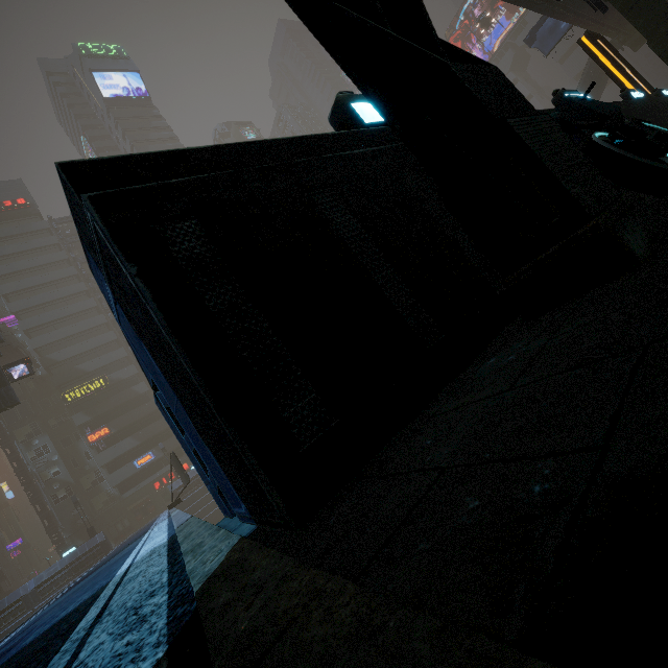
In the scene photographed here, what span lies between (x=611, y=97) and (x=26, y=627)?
120570 mm

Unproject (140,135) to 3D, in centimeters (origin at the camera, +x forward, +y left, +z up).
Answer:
(6369, 3692, 3791)

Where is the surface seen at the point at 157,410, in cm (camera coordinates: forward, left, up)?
(4706, 2493, -1081)

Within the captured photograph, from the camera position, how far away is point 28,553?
2512 inches

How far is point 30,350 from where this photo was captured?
4622cm

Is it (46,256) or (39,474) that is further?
(46,256)

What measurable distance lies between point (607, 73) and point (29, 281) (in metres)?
63.6

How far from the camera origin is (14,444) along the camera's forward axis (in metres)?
44.2

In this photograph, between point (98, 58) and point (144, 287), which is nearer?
point (144, 287)

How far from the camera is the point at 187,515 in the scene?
5891mm

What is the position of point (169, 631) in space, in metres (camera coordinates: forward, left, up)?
(1.28, 0.63, -1.14)

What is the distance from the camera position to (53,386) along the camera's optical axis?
149 ft

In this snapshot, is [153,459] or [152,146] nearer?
[153,459]

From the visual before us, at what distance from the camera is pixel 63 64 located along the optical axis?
70.7 metres

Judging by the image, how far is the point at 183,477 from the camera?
23.4m

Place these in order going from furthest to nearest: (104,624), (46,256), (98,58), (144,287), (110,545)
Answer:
1. (98,58)
2. (46,256)
3. (110,545)
4. (104,624)
5. (144,287)

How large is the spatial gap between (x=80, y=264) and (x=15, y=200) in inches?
475

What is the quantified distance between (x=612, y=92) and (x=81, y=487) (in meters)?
130

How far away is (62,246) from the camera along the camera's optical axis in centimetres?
5322

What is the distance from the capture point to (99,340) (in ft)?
156

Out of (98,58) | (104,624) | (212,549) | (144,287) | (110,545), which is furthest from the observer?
(98,58)

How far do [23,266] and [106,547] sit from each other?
40513 mm

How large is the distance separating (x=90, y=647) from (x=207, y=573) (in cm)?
95
